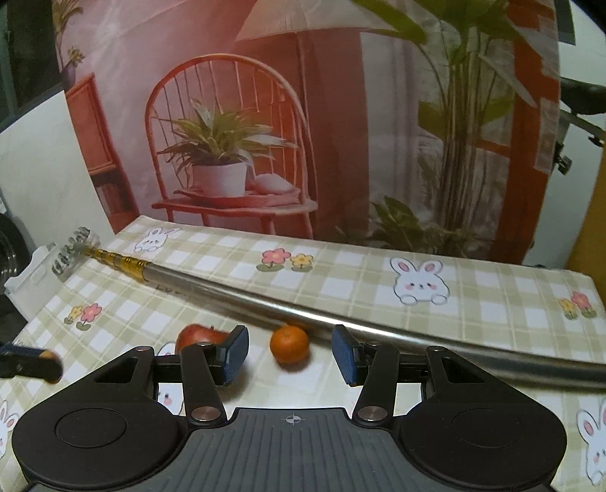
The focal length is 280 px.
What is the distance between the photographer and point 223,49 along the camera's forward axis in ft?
1.362

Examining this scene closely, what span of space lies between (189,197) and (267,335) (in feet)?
1.695

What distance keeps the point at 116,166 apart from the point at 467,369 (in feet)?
2.885

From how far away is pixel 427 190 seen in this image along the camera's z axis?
49.2 centimetres

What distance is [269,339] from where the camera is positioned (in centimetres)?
29.4

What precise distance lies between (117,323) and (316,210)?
0.449 meters

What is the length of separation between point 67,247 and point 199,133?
0.433 metres

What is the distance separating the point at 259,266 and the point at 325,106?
0.312 m

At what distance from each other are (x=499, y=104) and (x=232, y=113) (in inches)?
20.12

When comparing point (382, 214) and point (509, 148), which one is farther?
point (382, 214)

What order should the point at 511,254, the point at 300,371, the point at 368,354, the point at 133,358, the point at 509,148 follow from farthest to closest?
the point at 511,254
the point at 509,148
the point at 300,371
the point at 368,354
the point at 133,358

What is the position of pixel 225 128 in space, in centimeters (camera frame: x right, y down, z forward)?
(-13.9, -28.6, 53.4)

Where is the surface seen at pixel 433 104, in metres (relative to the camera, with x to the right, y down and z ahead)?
(0.243, -0.276, 0.384)

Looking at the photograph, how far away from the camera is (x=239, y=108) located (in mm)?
497

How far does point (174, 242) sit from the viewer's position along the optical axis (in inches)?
18.96

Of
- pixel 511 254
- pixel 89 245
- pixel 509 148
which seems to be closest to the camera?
pixel 509 148

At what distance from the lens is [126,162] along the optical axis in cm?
65.5

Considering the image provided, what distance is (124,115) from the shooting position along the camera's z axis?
1.830ft

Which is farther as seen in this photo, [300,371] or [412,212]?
[412,212]

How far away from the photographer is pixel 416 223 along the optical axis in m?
0.541

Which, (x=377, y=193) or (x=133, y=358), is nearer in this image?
(x=133, y=358)

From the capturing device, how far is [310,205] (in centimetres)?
60.6

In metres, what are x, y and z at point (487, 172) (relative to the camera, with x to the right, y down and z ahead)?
(0.363, -0.173, 0.413)
